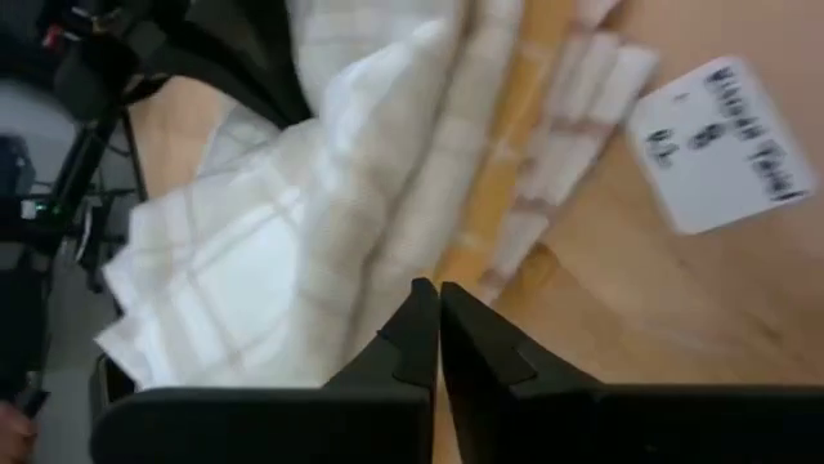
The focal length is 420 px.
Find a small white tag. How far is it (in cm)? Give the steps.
Pixel: (719, 155)
Edge pixels: (679, 78), (752, 215)
Size in the image = sqrt((752 - 679)^2 + (215 - 78)^2) = 155 px
Physical size: about 5.1 cm
Depth = focal length * physical size / size in the image = 420 * 5.1 / 155 = 13.8 cm
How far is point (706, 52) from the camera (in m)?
0.137
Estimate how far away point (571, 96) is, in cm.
15.4
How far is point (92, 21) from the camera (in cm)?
16.3
